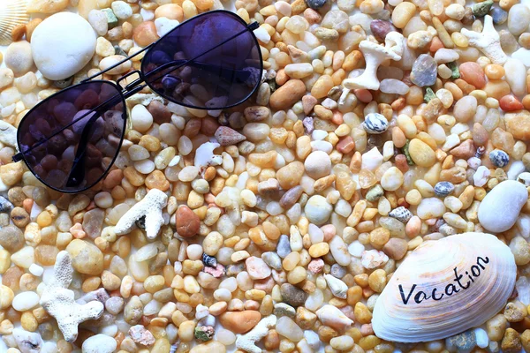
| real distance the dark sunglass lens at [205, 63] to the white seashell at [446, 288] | 6.6in |
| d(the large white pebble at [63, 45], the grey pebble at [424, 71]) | 7.5in |
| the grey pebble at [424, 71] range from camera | 18.5in |
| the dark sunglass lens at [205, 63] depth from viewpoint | 18.2in |
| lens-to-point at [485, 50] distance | 18.8in |
